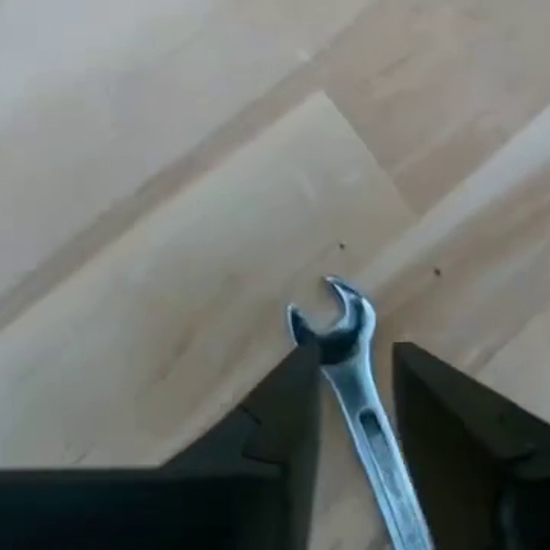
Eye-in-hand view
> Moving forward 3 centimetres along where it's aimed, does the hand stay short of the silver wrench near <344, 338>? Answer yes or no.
No.
